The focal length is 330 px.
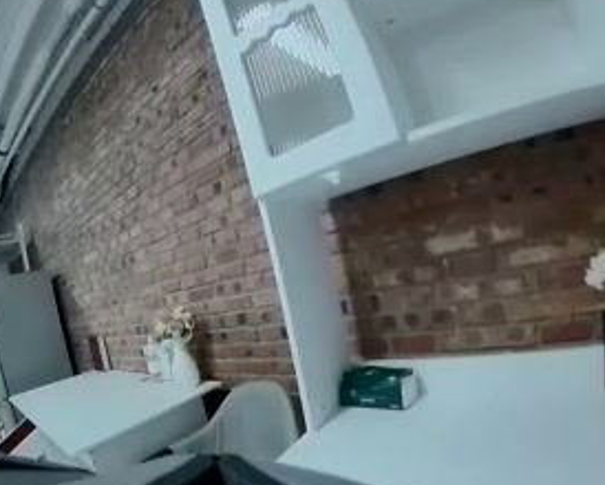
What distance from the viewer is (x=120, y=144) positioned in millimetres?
1448

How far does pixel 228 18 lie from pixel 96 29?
4.473ft

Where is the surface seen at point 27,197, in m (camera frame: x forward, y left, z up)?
(2.220, 2.277, 0.459)

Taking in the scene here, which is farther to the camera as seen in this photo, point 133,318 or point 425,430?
point 133,318

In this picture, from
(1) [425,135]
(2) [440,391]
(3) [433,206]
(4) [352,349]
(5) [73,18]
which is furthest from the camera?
(5) [73,18]

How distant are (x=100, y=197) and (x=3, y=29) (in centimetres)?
128.4

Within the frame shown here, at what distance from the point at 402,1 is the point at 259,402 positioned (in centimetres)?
110.5

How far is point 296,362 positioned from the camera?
0.667 m

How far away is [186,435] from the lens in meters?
0.993

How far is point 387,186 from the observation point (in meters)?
0.872

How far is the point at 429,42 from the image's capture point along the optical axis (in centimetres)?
72.3

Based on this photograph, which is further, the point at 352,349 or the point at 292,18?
the point at 352,349

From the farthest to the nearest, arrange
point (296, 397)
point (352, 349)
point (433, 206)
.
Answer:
point (296, 397) → point (352, 349) → point (433, 206)

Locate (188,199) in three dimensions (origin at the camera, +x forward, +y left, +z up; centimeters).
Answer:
(123.7, 43.2, 17.4)

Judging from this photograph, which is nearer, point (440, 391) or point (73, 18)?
point (440, 391)

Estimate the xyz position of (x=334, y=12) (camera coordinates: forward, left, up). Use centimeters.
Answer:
(56.0, -7.2, 41.3)

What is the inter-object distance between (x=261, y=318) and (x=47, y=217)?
1.994 meters

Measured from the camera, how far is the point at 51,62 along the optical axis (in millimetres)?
1423

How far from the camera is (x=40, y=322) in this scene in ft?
5.887

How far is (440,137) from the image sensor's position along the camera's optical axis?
0.553 metres

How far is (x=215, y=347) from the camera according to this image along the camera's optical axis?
1219mm

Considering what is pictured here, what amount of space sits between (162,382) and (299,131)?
117.3 cm

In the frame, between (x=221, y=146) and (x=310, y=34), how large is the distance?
2.031 ft
